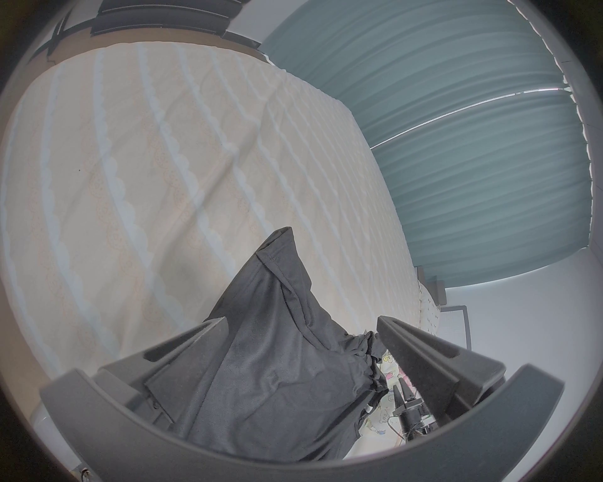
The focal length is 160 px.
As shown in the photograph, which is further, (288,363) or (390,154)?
(390,154)

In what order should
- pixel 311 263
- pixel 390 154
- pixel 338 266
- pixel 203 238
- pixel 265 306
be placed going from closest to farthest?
pixel 203 238
pixel 265 306
pixel 311 263
pixel 338 266
pixel 390 154

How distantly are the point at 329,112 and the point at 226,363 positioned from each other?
2.715 feet

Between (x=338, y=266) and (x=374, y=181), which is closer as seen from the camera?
(x=338, y=266)

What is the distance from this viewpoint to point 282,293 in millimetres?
206

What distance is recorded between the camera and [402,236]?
41.82 inches

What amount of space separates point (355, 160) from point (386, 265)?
0.436m

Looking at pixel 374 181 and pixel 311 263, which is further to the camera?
pixel 374 181

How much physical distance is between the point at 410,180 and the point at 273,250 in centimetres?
149.0

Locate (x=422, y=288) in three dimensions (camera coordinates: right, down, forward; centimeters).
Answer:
(108.5, 42.6, 121.6)

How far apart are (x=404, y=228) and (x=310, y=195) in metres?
1.494

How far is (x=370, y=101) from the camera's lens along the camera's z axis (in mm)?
1011

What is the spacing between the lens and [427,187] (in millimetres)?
1128

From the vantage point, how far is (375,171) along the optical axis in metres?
0.872

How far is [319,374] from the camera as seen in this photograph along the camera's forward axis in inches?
8.64

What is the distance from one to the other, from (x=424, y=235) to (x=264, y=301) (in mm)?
1703

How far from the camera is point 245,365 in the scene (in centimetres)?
14.7

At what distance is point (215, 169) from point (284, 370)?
10.74 inches

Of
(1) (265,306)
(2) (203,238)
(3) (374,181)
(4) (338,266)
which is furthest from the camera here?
(3) (374,181)

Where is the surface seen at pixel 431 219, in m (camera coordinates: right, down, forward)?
(1.194, -0.195, 1.236)

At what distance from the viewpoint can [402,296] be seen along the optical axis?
717 millimetres

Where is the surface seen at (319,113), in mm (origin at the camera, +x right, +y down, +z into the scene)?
(69, -453, 487)

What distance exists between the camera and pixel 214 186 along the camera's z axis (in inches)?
6.90
